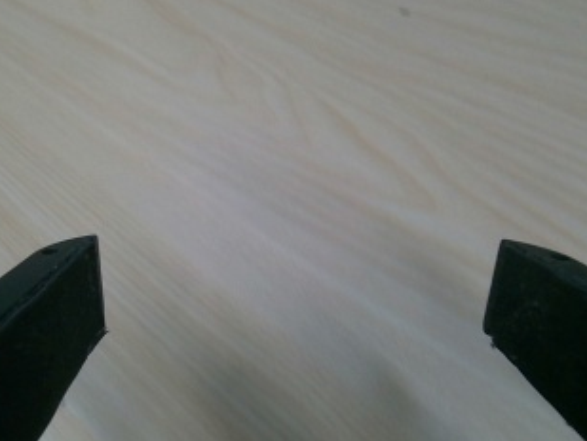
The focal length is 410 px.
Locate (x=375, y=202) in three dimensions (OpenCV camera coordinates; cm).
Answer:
(3.0, -0.7, 16.0)

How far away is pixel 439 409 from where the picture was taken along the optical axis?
0.126m

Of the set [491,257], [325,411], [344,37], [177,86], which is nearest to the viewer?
[325,411]

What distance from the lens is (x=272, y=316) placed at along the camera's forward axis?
0.135m

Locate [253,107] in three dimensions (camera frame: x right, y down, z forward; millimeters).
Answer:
(-18, -49, 179)

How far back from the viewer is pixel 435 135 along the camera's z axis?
7.04 inches

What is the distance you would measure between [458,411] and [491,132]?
0.114 m

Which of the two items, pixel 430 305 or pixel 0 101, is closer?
pixel 430 305

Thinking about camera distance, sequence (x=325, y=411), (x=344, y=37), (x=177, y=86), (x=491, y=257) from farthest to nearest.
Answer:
(x=344, y=37) → (x=177, y=86) → (x=491, y=257) → (x=325, y=411)

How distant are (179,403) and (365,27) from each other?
19.1cm

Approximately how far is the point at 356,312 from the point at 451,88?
117 millimetres

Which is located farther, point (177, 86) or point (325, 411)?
point (177, 86)

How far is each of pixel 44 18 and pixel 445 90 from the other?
0.666 feet

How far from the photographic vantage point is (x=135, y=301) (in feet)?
0.436

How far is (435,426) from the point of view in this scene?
123 millimetres

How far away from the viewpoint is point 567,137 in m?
0.183

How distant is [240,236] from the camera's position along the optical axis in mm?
148

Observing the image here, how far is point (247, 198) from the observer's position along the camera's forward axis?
156 millimetres

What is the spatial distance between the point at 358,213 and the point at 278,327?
2.06 inches

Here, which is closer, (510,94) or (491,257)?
(491,257)

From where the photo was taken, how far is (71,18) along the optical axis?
203 millimetres

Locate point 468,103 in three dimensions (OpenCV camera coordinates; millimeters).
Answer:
(76, -51, 190)

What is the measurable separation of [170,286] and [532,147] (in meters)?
0.155
